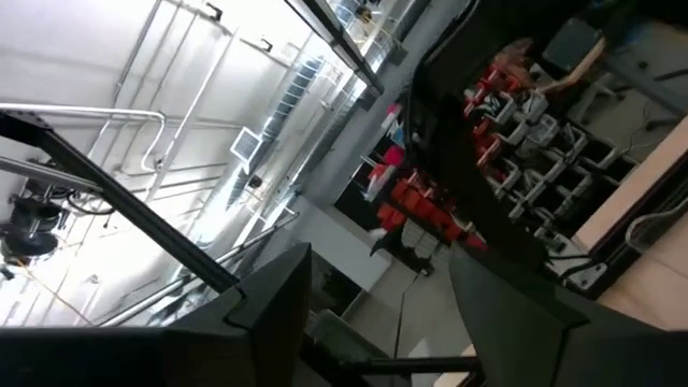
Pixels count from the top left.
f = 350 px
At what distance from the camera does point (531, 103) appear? About 1955 millimetres from the camera.
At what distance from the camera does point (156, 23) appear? About 2349 millimetres from the camera.
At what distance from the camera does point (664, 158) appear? About 589 millimetres from the camera.
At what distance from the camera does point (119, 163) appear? About 2840 millimetres from the camera.
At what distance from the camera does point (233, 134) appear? About 4034 millimetres from the camera.
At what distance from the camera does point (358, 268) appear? About 4890 millimetres from the camera.
